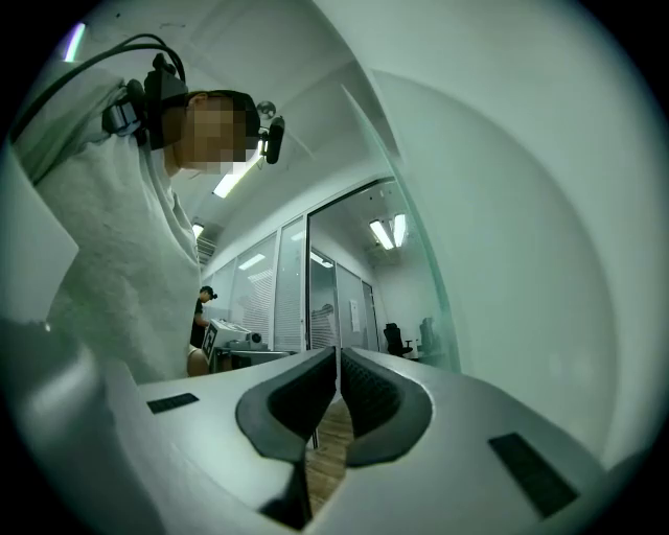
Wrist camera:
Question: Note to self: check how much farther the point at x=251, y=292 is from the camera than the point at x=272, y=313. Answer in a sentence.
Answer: Relative to the camera, the point at x=251, y=292 is deeper than the point at x=272, y=313 by 0.35m.

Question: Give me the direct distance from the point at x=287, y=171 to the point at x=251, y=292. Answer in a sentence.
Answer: The distance from the point at x=287, y=171 to the point at x=251, y=292 is 1.97m.

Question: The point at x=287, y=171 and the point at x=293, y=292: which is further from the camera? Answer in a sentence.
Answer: In terms of distance to the camera, between the point at x=287, y=171 and the point at x=293, y=292 the larger belongs to the point at x=287, y=171.

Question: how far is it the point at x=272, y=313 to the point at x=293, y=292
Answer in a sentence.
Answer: The vector from the point at x=272, y=313 to the point at x=293, y=292 has a length of 0.37m.

